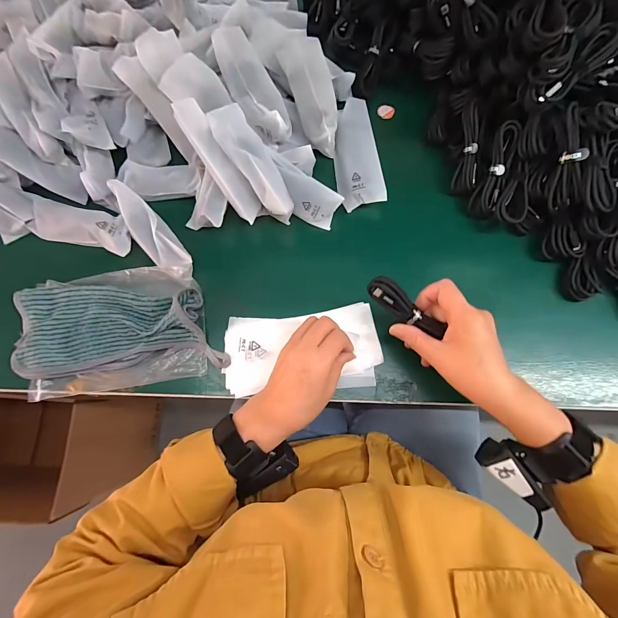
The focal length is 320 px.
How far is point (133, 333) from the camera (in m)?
0.368
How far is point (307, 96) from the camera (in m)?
0.403
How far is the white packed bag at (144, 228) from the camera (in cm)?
39.6
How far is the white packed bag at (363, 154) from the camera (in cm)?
43.4
